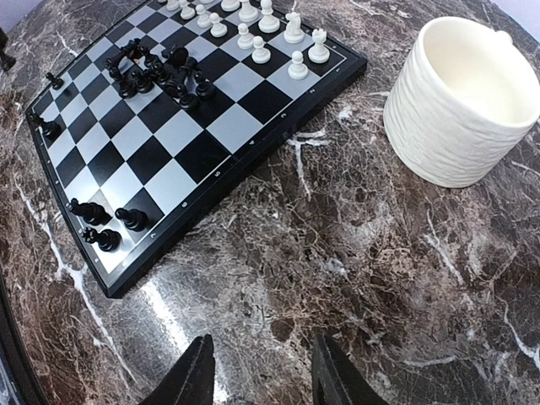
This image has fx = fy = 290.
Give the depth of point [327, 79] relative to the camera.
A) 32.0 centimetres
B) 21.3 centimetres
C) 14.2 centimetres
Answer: B
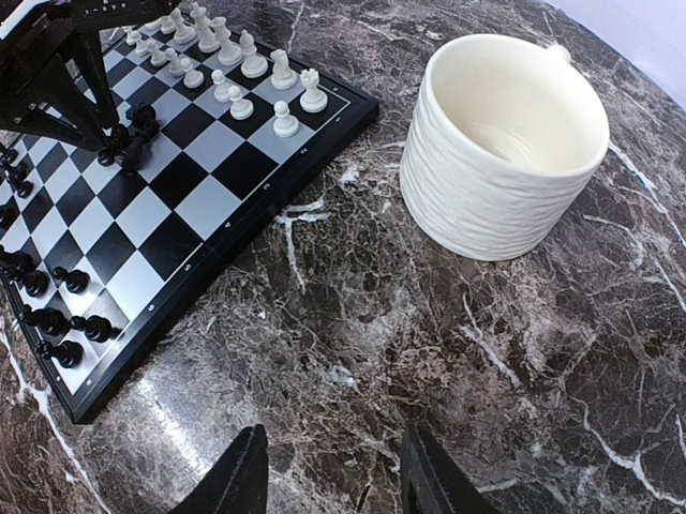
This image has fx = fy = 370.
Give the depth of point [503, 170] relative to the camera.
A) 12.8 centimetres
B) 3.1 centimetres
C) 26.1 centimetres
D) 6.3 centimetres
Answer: A
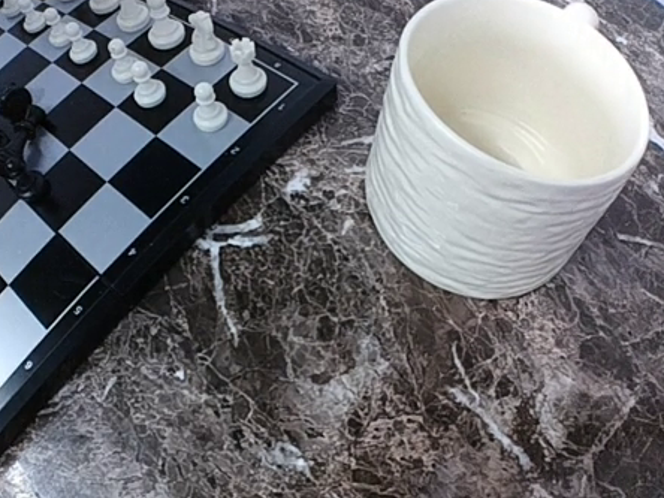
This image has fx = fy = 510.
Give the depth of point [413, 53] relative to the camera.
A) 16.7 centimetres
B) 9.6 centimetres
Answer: A
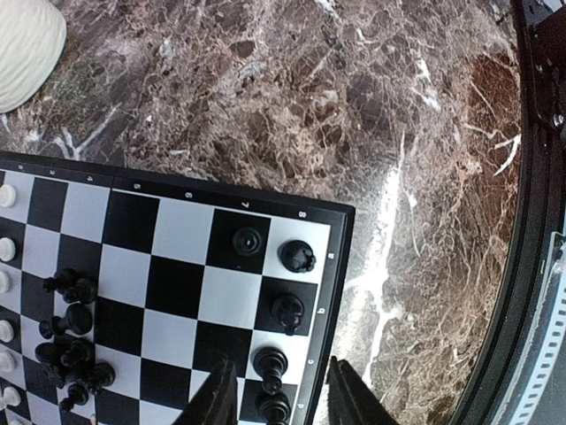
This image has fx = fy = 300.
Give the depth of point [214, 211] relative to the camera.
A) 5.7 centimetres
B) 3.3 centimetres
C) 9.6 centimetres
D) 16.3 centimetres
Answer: D
